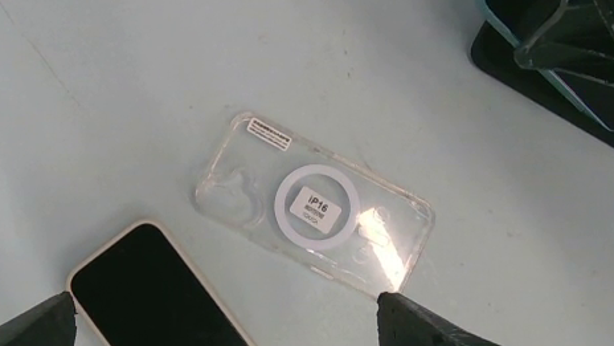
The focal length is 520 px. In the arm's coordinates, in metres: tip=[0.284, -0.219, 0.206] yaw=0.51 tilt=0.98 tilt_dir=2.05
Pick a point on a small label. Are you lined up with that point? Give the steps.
Small label: at (310, 206)
Where the gripper would land if lowered vertically: (217, 297)
Error right in the picture ≈ 0.061 m
Error up in the picture ≈ 0.060 m
Picture right, in the arm's axes = (cos(yaw), sin(yaw)) = (cos(0.51), sin(0.51)) = (0.873, 0.488)
Picture up, in the arm's axes = (-sin(yaw), cos(yaw)) = (-0.488, 0.873)
Move = error right × picture right + error up × picture up = 0.061 × (0.873, 0.488) + 0.060 × (-0.488, 0.873) = (0.024, 0.082) m
Goal = tip + move = (0.284, -0.219) + (0.024, 0.082) = (0.308, -0.137) m
Length of the move = √(0.024² + 0.082²) = 0.085 m
Lined up (within 0.02 m)? 0.085 ≥ 0.02, so no
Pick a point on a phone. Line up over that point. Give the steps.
Phone: at (139, 292)
Where the gripper would land if lowered vertically: (217, 297)
Error right in the picture ≈ -0.050 m
Error up in the picture ≈ 0.005 m
Picture right, in the arm's axes = (cos(yaw), sin(yaw)) = (cos(0.51), sin(0.51)) = (0.873, 0.488)
Picture up, in the arm's axes = (-sin(yaw), cos(yaw)) = (-0.488, 0.873)
Move = error right × picture right + error up × picture up = -0.050 × (0.873, 0.488) + 0.005 × (-0.488, 0.873) = (-0.046, -0.020) m
Goal = tip + move = (0.284, -0.219) + (-0.046, -0.020) = (0.238, -0.239) m
Length of the move = √((-0.046)² + (-0.020)²) = 0.050 m
Already lined up (within 0.02 m)? 0.050 ≥ 0.02, so no
